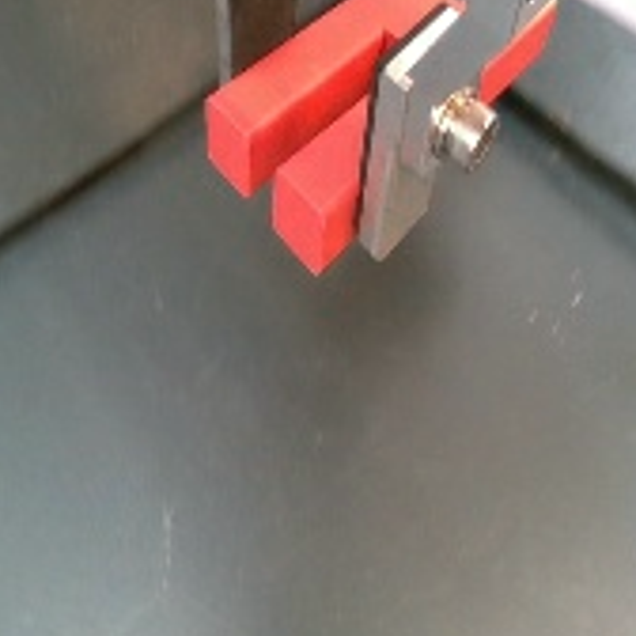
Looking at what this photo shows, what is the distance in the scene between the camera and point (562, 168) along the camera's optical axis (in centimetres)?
22.7

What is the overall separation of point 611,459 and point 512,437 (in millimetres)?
28

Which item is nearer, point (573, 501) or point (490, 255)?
point (573, 501)

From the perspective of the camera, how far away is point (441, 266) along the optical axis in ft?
0.655

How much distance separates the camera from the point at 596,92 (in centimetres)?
21.6

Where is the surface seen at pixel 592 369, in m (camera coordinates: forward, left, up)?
(0.188, -0.084, -0.012)

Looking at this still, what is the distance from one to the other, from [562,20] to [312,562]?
0.173 metres

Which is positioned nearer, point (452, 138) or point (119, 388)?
point (452, 138)

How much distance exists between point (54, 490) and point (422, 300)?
0.381 feet

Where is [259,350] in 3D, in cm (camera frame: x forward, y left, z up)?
(17.9, 1.8, -0.7)

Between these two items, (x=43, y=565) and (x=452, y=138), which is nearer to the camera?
(x=452, y=138)

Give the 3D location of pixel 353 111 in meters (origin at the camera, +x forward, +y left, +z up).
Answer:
(0.149, -0.009, 0.039)

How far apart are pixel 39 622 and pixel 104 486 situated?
28 mm

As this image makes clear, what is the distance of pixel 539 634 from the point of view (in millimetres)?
153

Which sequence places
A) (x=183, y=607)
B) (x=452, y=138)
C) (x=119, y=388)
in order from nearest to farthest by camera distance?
(x=452, y=138)
(x=183, y=607)
(x=119, y=388)

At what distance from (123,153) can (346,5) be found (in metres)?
0.087

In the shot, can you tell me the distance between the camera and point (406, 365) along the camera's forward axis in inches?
7.17

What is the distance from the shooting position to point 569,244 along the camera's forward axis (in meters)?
0.210

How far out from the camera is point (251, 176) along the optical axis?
14.3 centimetres

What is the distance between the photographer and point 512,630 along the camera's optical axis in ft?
0.500

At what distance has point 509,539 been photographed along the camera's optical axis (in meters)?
0.162

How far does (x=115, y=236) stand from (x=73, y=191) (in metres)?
0.022

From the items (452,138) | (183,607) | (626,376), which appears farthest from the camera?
(626,376)
